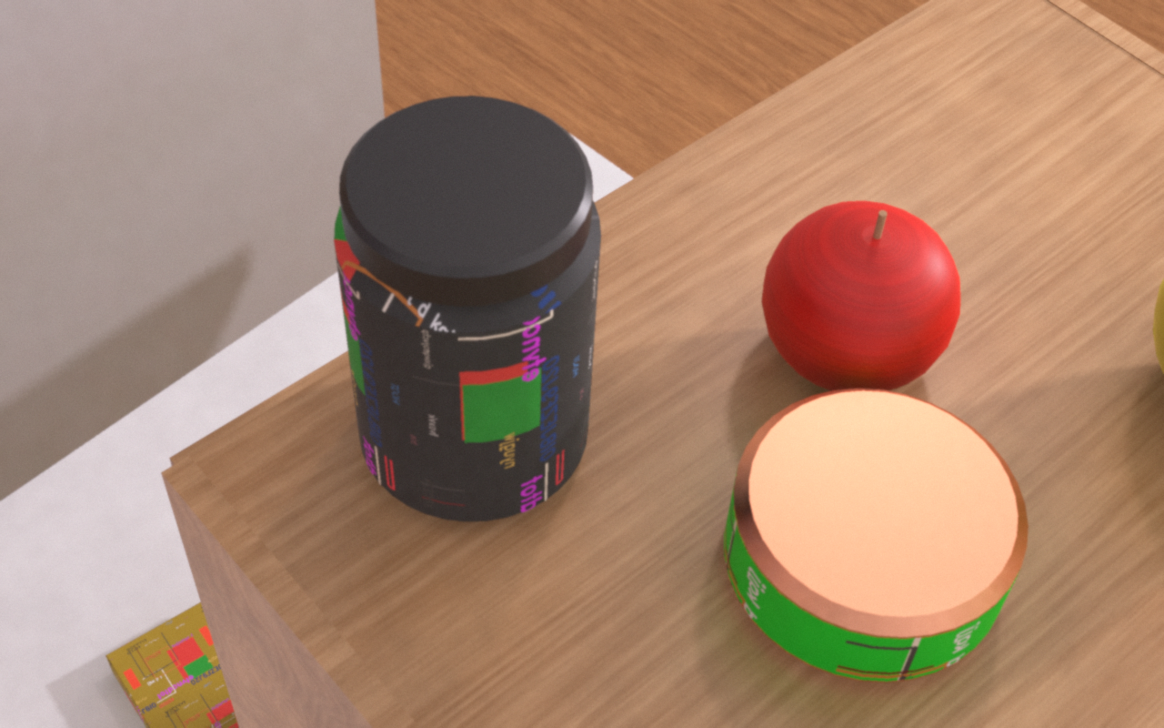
the jar near x=469, y=304 distance from viewpoint: 40 centimeters.
the spot at x=961, y=610 camera distance: 43 centimeters.
farther object (the box near x=175, y=675 | the can near x=873, y=534): The box.
far object the spot at x=38, y=485 vs the spot at x=1078, y=50: The spot at x=38, y=485.
distant one of the spot at x=800, y=6, the spot at x=383, y=449: The spot at x=800, y=6.
camera-to-spot at x=915, y=149 distance: 59 centimeters.
depth reading for the spot at x=510, y=325: 41 centimeters.
Euclidean the can near x=873, y=534–the jar near x=469, y=304: 13 centimeters.
